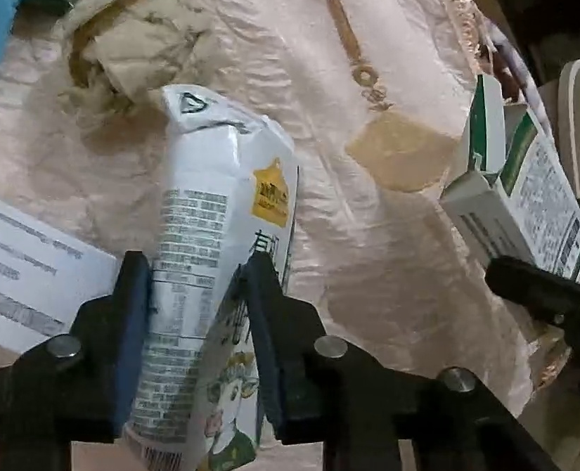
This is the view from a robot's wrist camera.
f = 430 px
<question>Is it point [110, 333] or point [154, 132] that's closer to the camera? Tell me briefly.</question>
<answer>Between point [110, 333] and point [154, 132], the one that comes first in depth is point [110, 333].</answer>
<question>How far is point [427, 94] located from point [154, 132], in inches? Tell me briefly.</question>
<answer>The vector from point [427, 94] to point [154, 132] has a length of 5.7 inches.</answer>
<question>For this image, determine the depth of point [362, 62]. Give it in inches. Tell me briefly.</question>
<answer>The range from the camera to point [362, 62] is 7.8 inches.</answer>
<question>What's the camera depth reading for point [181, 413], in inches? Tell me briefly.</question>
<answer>In this image, the depth of point [181, 413] is roughly 4.5 inches.</answer>
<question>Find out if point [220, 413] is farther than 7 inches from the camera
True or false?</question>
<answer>False</answer>
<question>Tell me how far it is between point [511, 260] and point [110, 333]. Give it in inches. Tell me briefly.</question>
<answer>Measured in 3D, the distance from point [511, 260] to point [110, 333] is 5.9 inches.</answer>
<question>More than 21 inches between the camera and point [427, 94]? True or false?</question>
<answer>False</answer>
